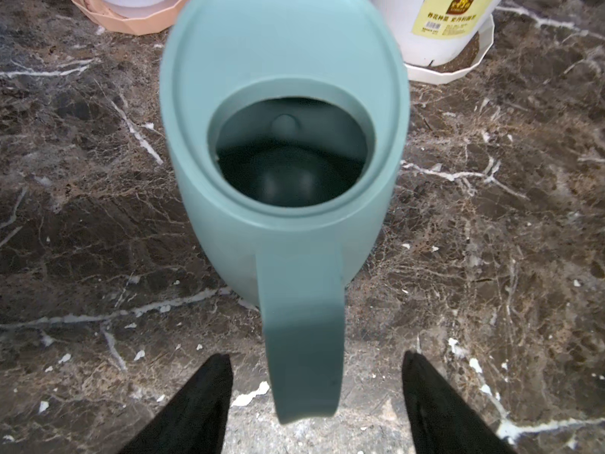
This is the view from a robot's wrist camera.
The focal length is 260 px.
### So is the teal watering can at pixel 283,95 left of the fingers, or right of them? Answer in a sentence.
In the photo, the teal watering can at pixel 283,95 is found to the left of the gripper.

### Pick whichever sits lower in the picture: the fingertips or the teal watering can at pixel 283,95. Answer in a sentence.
In the picture, the fingertips appear lower than the teal watering can at pixel 283,95.

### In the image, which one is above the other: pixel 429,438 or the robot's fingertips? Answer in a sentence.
The robot's fingertips appear above pixel 429,438 in the image.

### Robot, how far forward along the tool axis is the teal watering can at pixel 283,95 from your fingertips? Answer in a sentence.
The axial distance from the jaws to the teal watering can at pixel 283,95 is 3.2 cm.

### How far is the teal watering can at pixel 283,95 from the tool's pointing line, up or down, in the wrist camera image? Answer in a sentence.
Aligning the fingers with the teal watering can at pixel 283,95, as seen in the wrist camera, takes a vertical move of 8.4 cm up.

